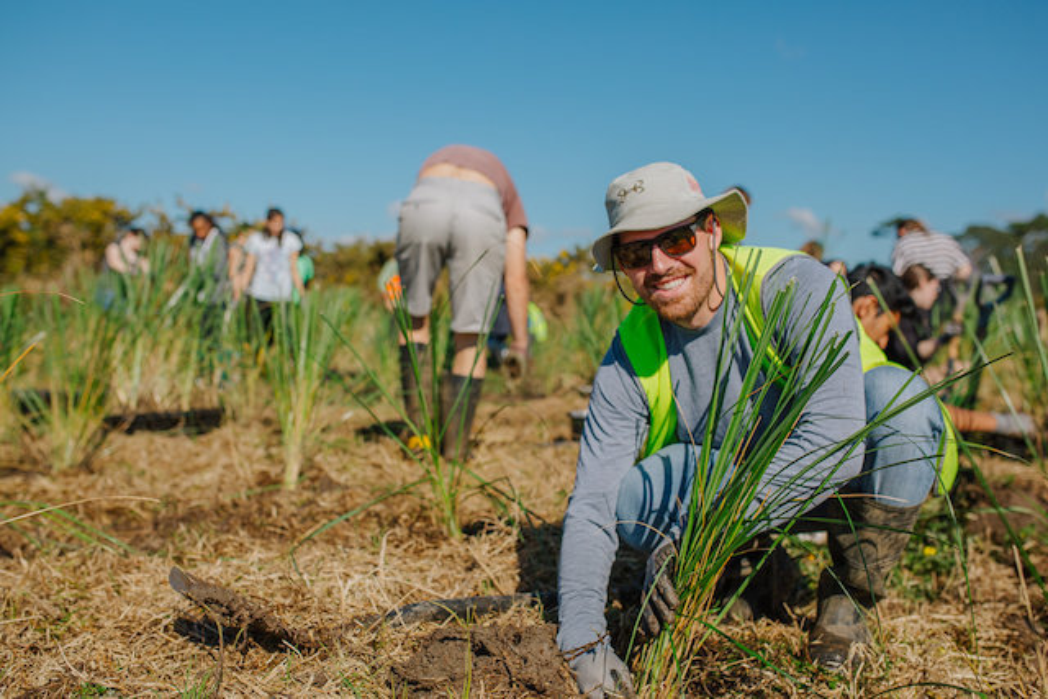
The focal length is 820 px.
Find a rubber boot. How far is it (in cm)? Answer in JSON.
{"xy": [857, 577], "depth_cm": 175.1}
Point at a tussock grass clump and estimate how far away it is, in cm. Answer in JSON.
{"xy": [303, 369], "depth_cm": 268.9}
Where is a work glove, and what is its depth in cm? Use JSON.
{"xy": [659, 590], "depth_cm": 144.3}
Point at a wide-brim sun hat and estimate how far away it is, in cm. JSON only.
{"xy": [664, 205], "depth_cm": 165.2}
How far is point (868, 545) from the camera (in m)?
1.73
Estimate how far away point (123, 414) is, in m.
3.27
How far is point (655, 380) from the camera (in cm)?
183.3
